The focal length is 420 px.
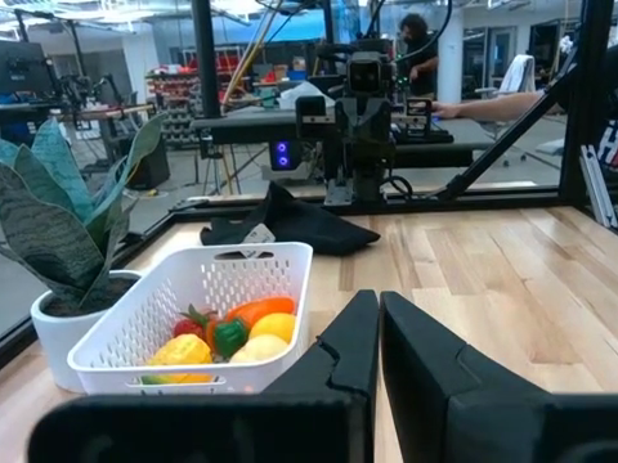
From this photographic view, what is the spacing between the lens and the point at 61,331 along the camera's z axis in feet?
1.379

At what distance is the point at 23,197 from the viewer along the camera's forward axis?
326mm

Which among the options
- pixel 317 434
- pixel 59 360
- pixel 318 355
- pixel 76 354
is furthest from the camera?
pixel 59 360

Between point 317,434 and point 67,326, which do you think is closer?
point 317,434

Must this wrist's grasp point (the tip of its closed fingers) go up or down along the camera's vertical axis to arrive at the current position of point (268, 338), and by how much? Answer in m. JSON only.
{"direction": "down", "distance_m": 0.076}

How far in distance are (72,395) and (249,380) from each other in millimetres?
245

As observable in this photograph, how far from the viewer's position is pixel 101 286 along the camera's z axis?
1.479ft

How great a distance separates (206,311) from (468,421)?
46.8cm

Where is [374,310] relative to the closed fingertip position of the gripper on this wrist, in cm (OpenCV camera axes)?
(-0.4, -0.3, -1.8)

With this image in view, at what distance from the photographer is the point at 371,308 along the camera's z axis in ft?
0.306

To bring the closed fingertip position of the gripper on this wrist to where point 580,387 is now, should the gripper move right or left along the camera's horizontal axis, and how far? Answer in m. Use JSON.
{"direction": "right", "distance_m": 0.248}

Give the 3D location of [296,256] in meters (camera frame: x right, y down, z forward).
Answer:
(-0.013, 0.029, 0.477)

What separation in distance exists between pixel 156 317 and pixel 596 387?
1.445 ft

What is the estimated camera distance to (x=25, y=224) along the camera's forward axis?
0.346 metres

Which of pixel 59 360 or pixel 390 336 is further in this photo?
pixel 59 360

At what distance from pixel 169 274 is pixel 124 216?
0.078m

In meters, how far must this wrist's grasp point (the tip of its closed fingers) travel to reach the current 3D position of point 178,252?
0.409

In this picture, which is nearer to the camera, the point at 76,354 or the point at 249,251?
the point at 76,354

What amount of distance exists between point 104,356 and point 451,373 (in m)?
0.347

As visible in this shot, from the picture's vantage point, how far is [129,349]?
0.376 metres

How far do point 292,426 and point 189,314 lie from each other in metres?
0.455

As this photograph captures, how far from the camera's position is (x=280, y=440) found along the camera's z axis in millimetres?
36

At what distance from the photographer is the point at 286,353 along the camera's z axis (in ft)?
1.010

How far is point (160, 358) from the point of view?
1.208ft

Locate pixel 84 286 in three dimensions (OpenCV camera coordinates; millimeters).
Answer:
(-228, 56, 440)

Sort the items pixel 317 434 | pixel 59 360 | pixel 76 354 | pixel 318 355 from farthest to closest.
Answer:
pixel 59 360
pixel 76 354
pixel 318 355
pixel 317 434

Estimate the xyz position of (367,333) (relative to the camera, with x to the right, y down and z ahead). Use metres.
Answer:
(0.011, 0.019, 0.077)
